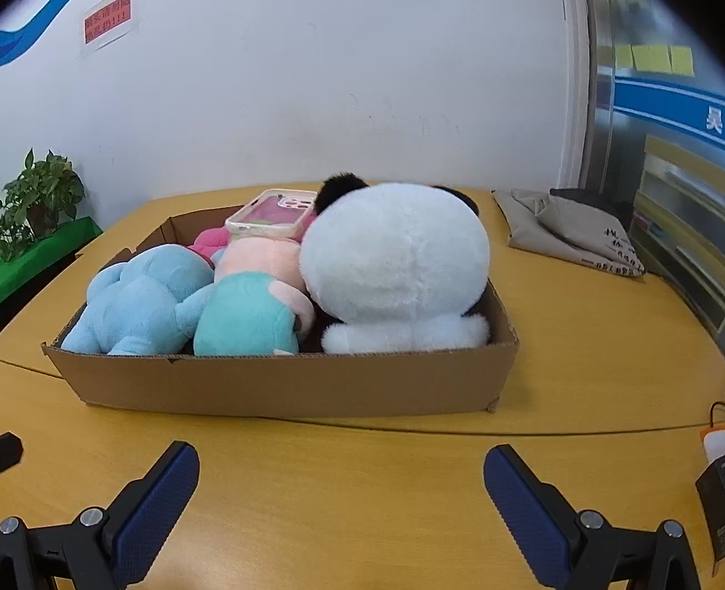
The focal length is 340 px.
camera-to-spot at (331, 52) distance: 74 cm
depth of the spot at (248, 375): 24 cm
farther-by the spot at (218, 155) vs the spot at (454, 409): 65 cm
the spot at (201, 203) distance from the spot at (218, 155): 18 cm
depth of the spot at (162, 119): 84 cm
